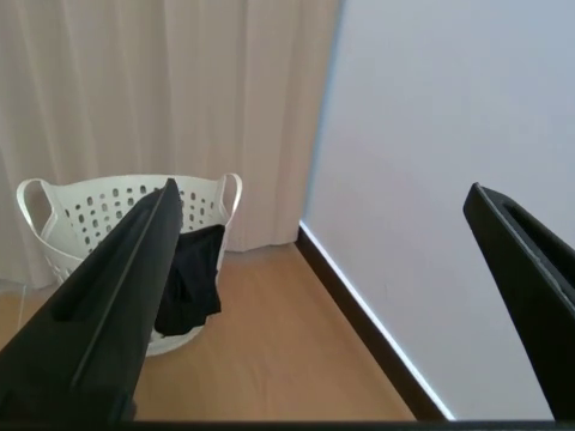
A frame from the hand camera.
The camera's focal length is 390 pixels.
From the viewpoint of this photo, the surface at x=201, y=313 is 78.1 centimetres away.
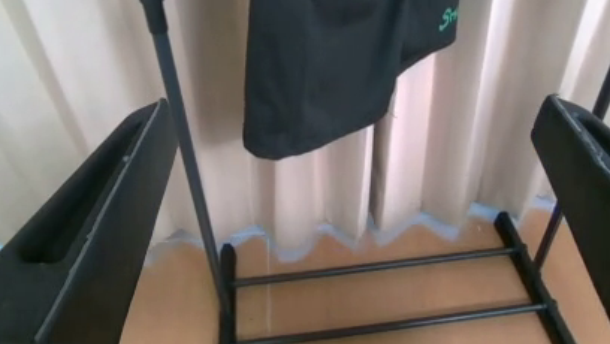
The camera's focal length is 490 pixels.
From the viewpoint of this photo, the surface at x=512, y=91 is 108.6 centimetres away.
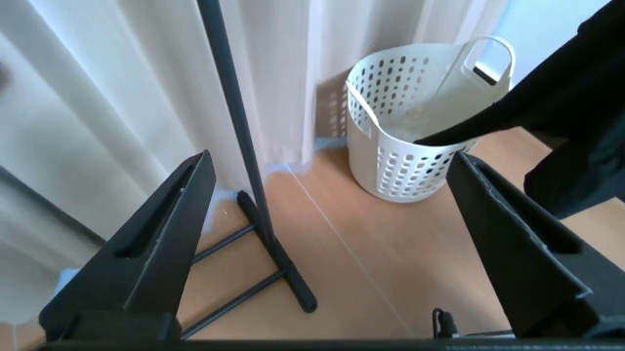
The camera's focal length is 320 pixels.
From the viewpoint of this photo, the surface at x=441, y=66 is 94.5 centimetres away.
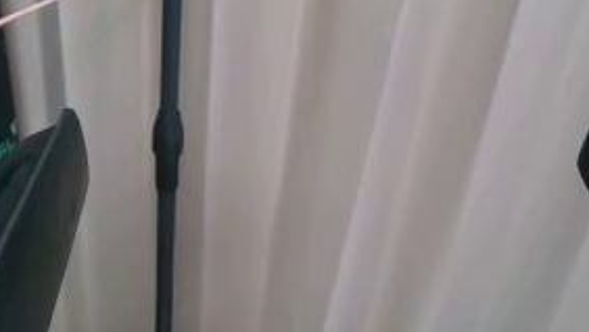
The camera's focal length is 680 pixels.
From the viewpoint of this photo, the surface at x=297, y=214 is 106.6 centimetres away.
